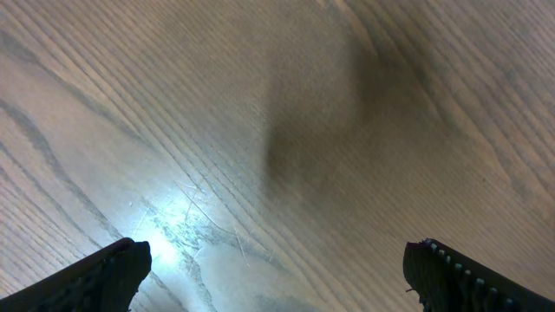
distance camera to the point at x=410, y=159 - 23.9 cm
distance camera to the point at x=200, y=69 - 22.8 cm
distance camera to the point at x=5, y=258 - 21.9 cm
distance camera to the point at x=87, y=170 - 22.2 cm
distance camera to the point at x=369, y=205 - 23.6 cm
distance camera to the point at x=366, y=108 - 23.7 cm
